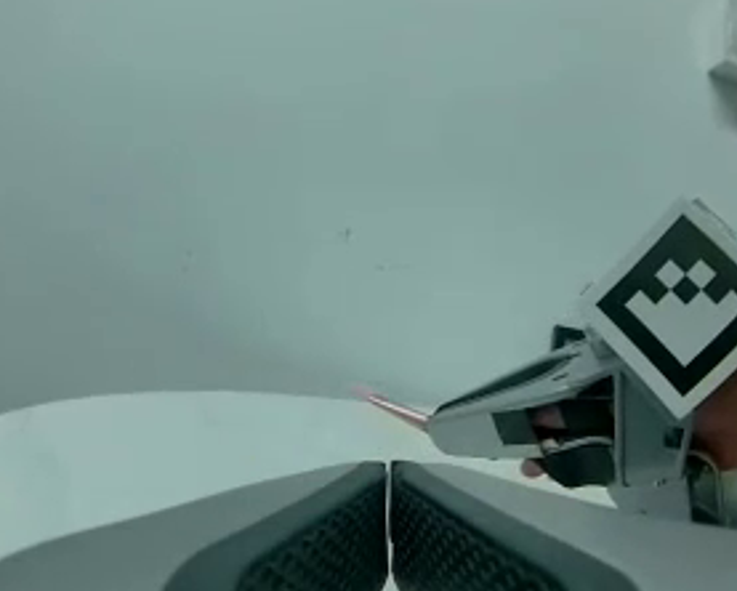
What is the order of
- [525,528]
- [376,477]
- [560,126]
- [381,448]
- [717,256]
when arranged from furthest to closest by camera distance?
[560,126] → [381,448] → [717,256] → [376,477] → [525,528]

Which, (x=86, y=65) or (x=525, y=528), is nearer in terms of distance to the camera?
(x=525, y=528)

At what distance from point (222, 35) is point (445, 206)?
0.443 metres

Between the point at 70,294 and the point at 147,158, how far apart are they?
305mm

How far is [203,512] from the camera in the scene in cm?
7.6

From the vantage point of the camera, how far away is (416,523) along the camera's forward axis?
0.306ft

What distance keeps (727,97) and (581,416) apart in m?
0.608

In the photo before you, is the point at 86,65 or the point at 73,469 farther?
the point at 86,65

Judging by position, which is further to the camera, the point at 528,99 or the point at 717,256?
the point at 528,99

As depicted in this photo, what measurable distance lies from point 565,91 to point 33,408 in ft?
2.491

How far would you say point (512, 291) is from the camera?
531 mm

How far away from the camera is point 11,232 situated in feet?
2.237

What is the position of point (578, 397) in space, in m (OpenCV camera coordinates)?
(0.099, 0.050, 0.176)

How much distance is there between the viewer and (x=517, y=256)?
1.715 feet

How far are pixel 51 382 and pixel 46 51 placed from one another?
2.202 feet

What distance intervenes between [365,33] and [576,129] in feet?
1.073

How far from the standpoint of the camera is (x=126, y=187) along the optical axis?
61.2 centimetres

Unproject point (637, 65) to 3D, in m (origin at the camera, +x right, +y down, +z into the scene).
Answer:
(0.381, -0.323, 0.451)

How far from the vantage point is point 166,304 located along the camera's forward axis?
62.7 cm

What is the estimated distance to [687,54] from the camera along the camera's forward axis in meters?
0.432

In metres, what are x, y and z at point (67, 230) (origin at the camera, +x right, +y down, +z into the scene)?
(-0.558, -0.112, 0.649)

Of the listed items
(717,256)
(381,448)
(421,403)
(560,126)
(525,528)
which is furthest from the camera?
(421,403)

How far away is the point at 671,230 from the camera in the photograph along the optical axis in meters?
0.134
